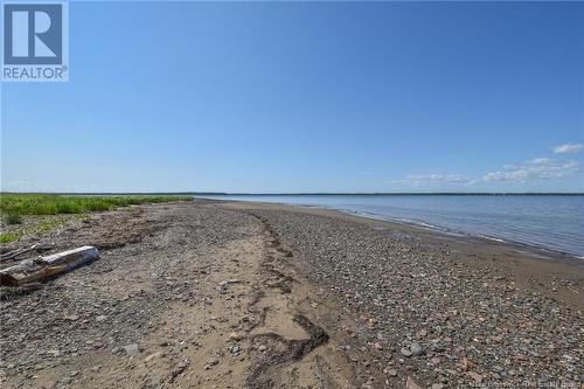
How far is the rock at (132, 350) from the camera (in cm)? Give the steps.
Edge pixels: (123, 349), (139, 349)
Actual span: about 27.0 cm
Span in the image = 139 - 123 = 16 px
Focal length: about 290 px
Distance = focal length * actual span / span in the image = 290 * 27.0 / 16 = 489.4 cm
